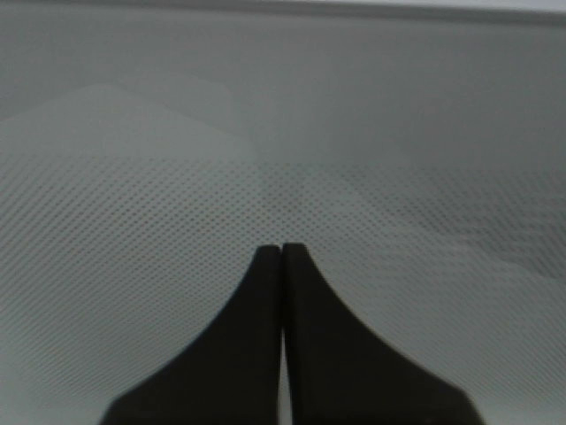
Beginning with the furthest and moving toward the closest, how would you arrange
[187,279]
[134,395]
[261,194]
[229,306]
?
[187,279], [261,194], [229,306], [134,395]

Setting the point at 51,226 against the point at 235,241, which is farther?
the point at 235,241

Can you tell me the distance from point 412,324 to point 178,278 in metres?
0.15

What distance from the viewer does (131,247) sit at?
22.7 centimetres

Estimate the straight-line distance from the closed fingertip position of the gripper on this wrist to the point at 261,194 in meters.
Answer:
0.12

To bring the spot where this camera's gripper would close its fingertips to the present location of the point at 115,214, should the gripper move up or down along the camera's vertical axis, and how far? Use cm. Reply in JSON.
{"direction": "up", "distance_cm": 2.1}

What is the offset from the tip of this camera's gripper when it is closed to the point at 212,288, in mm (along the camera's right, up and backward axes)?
(-41, -26, -143)

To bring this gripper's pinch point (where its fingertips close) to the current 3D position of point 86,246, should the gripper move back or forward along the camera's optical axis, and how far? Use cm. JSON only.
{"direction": "forward", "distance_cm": 9.3}

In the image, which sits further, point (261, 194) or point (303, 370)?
point (261, 194)

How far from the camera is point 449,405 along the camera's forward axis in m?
0.05

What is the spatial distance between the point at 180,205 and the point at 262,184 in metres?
0.04

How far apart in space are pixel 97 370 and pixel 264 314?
22.7 cm

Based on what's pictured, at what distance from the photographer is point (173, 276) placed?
0.25m

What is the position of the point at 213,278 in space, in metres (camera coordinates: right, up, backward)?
(-0.040, -0.051, -0.260)

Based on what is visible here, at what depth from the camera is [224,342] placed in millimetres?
75

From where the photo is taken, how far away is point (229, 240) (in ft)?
0.82

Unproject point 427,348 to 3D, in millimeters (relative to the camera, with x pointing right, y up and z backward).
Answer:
(94, -100, -282)

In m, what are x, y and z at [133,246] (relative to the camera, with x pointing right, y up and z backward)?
(-0.076, -0.028, -0.227)

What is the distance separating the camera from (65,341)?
23.9 cm

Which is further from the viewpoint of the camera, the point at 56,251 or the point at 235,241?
the point at 235,241

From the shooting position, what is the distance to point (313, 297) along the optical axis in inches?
3.52

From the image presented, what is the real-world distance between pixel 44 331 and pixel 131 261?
5.5cm

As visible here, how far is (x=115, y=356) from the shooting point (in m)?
0.27

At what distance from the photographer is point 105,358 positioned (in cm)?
26.4

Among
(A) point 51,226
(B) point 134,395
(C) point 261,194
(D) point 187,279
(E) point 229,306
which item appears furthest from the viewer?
(D) point 187,279

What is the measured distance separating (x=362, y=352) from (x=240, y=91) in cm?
16.4

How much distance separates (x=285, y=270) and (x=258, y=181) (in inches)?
5.27
